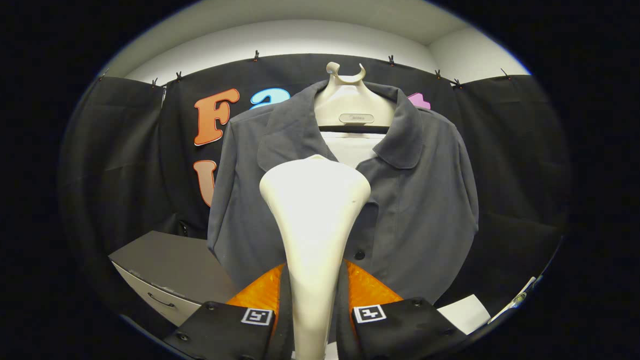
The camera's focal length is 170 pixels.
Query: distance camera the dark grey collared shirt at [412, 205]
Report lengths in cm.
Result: roughly 22.1 centimeters
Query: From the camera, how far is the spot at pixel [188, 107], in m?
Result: roughly 0.743 meters
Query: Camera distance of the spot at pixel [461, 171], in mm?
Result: roughly 219 millimeters
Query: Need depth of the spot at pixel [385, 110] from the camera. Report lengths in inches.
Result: roughly 9.2 inches
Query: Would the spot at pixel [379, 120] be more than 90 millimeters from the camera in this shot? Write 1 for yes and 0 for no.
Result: 1
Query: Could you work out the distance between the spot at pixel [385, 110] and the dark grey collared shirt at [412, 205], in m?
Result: roughly 0.166 meters
